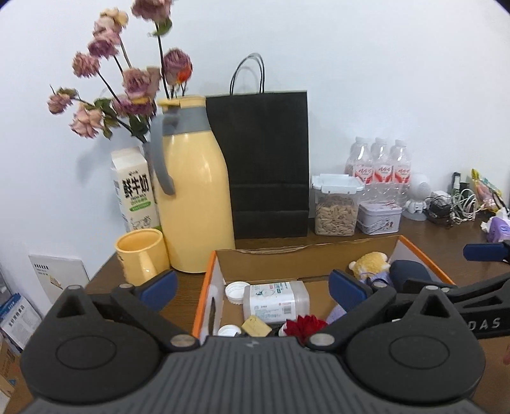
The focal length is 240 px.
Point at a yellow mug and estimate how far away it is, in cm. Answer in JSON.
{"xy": [142, 255], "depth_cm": 35.6}
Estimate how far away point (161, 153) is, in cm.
31.8
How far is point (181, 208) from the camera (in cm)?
38.4
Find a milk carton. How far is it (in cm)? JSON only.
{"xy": [131, 178], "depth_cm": 45.1}
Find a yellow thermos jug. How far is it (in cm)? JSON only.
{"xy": [192, 190], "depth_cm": 37.7}
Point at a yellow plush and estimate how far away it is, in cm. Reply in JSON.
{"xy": [374, 262], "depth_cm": 33.3}
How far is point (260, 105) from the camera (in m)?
0.463
